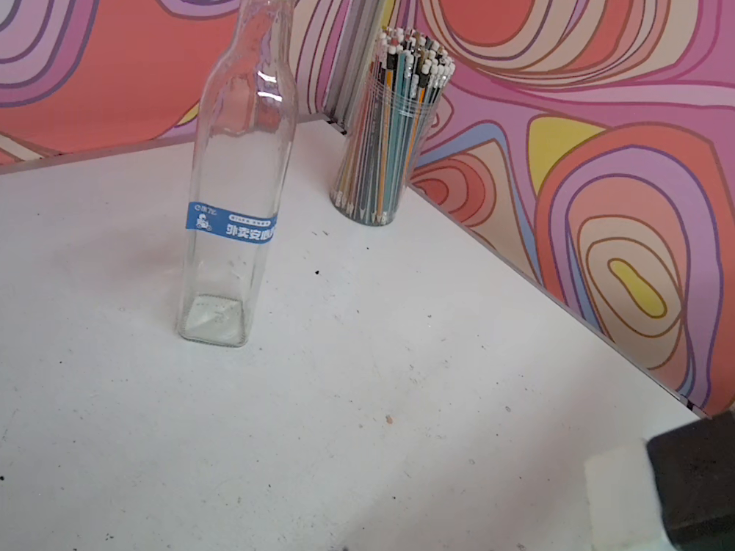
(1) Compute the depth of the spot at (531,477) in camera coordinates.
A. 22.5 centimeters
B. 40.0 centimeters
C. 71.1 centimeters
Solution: B.
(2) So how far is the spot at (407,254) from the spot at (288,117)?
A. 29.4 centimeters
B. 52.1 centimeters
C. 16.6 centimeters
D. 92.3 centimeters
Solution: A.
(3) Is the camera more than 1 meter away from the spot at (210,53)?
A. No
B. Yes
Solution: A.
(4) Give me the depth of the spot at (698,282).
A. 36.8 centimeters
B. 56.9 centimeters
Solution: B.
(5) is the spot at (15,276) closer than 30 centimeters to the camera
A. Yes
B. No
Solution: B.
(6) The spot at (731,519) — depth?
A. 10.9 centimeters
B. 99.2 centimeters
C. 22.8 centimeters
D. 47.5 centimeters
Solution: A.
